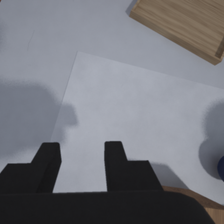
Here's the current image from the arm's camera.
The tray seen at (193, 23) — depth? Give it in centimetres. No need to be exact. Around 23 centimetres.
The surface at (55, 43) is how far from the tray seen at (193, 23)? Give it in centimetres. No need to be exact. Around 20 centimetres.
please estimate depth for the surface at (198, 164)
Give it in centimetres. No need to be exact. Around 19 centimetres.
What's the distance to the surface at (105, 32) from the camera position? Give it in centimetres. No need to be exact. Around 21 centimetres.
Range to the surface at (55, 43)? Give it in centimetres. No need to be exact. Around 19 centimetres.
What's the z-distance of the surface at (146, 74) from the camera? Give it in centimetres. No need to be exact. Around 20 centimetres.
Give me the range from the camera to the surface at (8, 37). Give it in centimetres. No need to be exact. Around 18 centimetres.
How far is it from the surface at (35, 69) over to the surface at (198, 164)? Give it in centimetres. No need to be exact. Around 24 centimetres.
